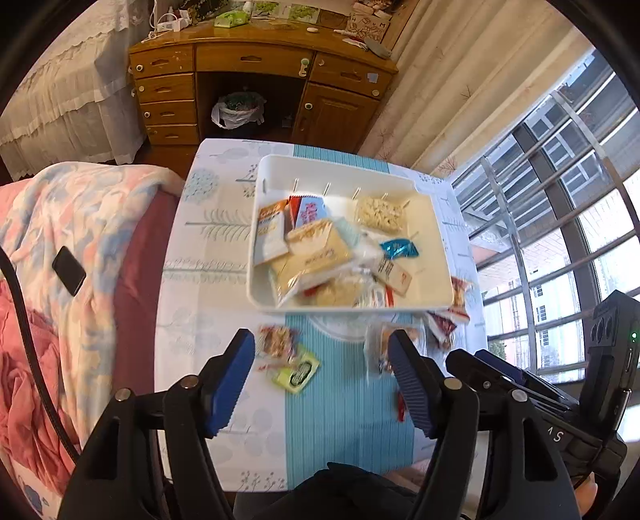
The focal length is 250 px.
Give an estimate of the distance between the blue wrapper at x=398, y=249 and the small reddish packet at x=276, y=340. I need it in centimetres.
26.7
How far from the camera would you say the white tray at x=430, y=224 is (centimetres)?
41.6
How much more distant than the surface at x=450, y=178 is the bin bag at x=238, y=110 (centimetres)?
48.6
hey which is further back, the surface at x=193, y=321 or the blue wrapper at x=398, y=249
blue wrapper at x=398, y=249
